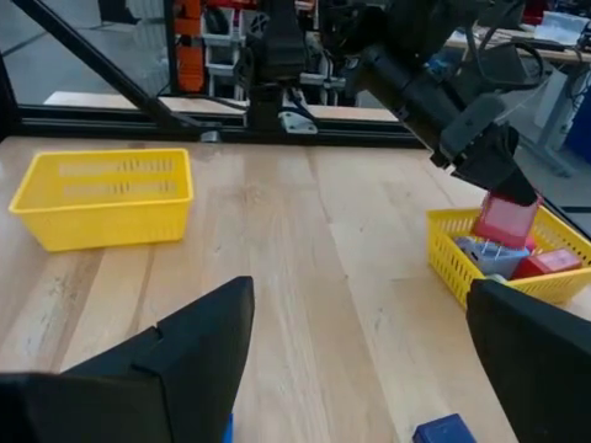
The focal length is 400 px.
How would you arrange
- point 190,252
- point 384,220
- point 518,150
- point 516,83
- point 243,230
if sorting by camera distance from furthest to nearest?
1. point 518,150
2. point 384,220
3. point 243,230
4. point 190,252
5. point 516,83

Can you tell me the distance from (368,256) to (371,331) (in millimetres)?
102

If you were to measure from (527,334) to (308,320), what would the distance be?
282 millimetres

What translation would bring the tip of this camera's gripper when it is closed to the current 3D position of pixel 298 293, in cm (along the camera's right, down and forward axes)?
(-1.4, 4.8, 26.5)

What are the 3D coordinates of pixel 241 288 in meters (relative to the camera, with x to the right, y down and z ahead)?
(-0.013, 0.016, 0.097)

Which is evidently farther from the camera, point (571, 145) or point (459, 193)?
point (571, 145)

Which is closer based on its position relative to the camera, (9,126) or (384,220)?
(384,220)

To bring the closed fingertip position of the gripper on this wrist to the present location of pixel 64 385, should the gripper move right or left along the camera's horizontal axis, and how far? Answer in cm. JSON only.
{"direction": "left", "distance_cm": 4.1}

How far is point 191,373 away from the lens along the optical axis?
0.069m

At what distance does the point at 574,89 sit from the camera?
2567 millimetres

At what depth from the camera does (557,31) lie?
2368 millimetres

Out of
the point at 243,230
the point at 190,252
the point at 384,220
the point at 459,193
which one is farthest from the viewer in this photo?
the point at 459,193

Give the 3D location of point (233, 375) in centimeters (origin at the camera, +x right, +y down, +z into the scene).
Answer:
(-1.4, 3.5, 9.0)

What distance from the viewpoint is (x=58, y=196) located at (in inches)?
17.59

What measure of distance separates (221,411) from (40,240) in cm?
36.6

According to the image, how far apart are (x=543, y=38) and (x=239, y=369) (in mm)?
2865

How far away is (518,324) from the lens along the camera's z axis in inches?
3.04

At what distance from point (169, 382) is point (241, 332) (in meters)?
0.033

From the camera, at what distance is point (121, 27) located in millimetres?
3874

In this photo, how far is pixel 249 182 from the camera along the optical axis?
527 mm

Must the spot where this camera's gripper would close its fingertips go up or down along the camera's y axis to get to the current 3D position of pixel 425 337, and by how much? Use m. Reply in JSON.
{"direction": "down", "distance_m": 0.083}

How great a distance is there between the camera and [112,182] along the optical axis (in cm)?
46.7

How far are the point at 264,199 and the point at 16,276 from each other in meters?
0.258

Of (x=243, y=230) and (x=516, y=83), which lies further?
(x=243, y=230)

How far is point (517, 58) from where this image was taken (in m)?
0.333

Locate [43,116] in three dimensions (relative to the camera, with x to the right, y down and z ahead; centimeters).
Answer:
(-37.1, -15.5, 60.8)

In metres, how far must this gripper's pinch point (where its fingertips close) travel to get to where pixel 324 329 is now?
0.245
